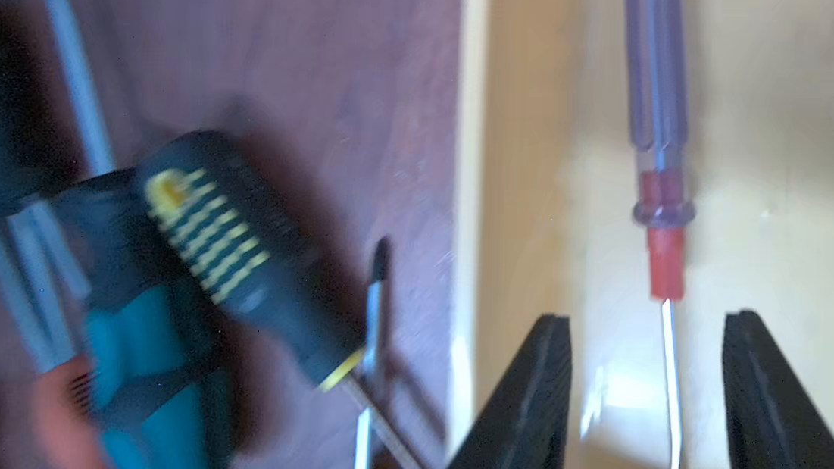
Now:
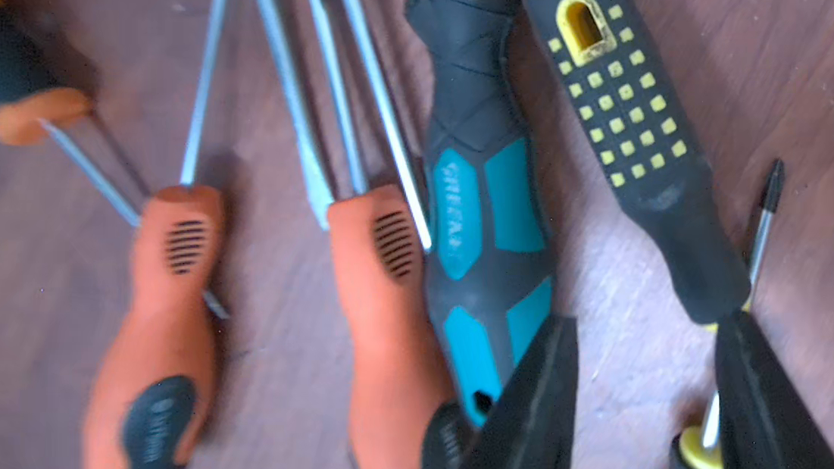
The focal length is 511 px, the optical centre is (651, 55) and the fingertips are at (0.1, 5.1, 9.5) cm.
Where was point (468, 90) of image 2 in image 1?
[110, 262]
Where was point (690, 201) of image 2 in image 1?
[275, 296]
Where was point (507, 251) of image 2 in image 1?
[148, 375]
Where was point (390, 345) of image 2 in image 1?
out of view
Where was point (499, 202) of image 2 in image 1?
[138, 339]
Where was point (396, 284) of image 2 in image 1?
[90, 426]
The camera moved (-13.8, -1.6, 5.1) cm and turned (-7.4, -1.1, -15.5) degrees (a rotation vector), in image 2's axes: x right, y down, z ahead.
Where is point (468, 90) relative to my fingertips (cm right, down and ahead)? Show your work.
Same point in image 1: (110, 262)
Lens distortion: small
Without the rotation = (110, 262) rotated by (7.4, 1.1, 15.5) degrees = (118, 45)
Shift in x = 118 - 468 = -350 px
Pixels from centre = 118 - 651 = -533 px
Depth = (focal length · move right - pixels from centre · move ahead) / shift = (511 · (-13.8) - (-533) · 5.1) / (-350) = (-7051.8 - (-2718.3)) / (-350) = -4333.5 / (-350) = 12.4 cm
Right of the camera = (x - centre x) · depth / focal length = (468 - 651) · 12.4 / 511 = -4.4 cm
Down from the camera = (y - centre y) · depth / focal length = (90 - 55) · 12.4 / 511 = 0.8 cm
Offset = (right, down, depth) - fingertips = (-4.4, 0.8, 12.4) - (0.1, 5.1, 9.5) = (-4.5, -4.3, 2.9) cm
Between the fingers? no
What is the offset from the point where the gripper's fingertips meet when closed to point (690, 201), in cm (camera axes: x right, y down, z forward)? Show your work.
Same point in image 1: (275, 296)
Lens distortion: small
Without the rotation = (275, 296) rotated by (7.4, 1.1, 15.5) degrees = (264, 118)
Shift in x = 264 - 690 = -426 px
Pixels from centre = 264 - 651 = -387 px
Depth = (focal length · move right - pixels from centre · move ahead) / shift = (511 · (-13.8) - (-387) · 5.1) / (-426) = (-7051.8 - (-1973.7)) / (-426) = -5078.1 / (-426) = 11.9 cm
Right of the camera ≈ 0.9 cm
Down from the camera ≈ 3.2 cm
Offset = (right, down, depth) - fingertips = (0.9, 3.2, 11.9) - (0.1, 5.1, 9.5) = (0.8, -1.9, 2.4) cm
Between the fingers? no
